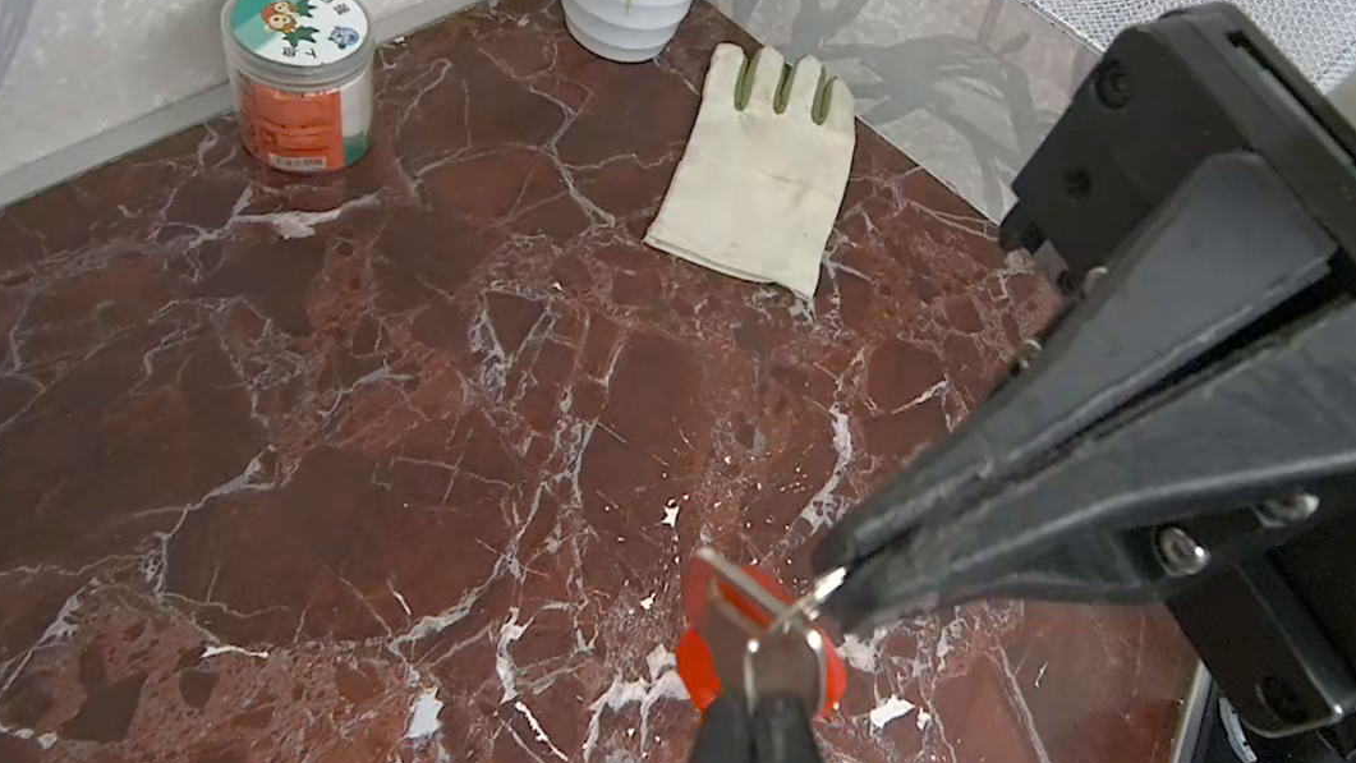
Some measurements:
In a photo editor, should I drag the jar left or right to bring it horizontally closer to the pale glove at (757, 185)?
Right.
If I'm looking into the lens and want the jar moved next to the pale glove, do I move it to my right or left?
Left.
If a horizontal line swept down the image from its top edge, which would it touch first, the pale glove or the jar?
The jar.
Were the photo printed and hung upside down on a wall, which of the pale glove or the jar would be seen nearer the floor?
The jar.
